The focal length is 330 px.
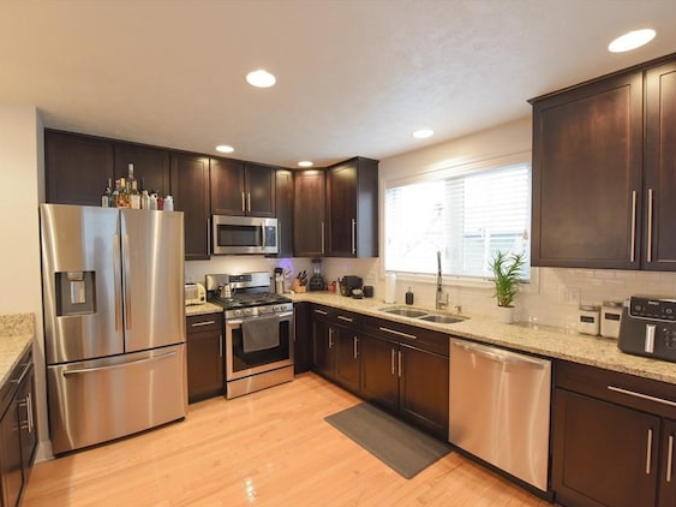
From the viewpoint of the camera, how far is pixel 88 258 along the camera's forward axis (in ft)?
7.55

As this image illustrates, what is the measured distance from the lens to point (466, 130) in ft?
9.21

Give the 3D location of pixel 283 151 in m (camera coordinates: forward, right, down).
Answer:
(3.38, -0.56, -1.05)

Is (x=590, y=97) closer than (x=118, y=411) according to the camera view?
Yes

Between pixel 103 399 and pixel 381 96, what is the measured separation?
9.70 ft

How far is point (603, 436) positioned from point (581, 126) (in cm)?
174

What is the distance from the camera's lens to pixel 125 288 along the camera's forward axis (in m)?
2.47

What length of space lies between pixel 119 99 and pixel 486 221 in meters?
2.92

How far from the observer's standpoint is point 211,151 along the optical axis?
3.37m

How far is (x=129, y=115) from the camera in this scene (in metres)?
2.37

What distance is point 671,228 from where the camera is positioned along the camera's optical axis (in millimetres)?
1753

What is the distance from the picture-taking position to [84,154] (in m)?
2.73

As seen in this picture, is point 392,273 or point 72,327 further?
point 392,273

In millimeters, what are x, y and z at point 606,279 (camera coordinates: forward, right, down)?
(2231, 1775, 171)

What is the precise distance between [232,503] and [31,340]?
166 cm

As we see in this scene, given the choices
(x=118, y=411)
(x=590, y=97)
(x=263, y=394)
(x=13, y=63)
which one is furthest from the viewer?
(x=263, y=394)

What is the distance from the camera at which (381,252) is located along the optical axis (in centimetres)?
384

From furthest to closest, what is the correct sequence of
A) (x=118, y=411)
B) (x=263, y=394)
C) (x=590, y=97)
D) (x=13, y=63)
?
(x=263, y=394), (x=118, y=411), (x=590, y=97), (x=13, y=63)

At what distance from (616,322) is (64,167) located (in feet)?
13.7

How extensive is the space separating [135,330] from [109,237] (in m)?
0.75

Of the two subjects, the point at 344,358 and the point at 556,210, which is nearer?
the point at 556,210

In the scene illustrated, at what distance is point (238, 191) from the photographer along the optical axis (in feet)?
12.1

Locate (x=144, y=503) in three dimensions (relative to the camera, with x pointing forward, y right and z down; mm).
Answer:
(1895, -1143, 1476)
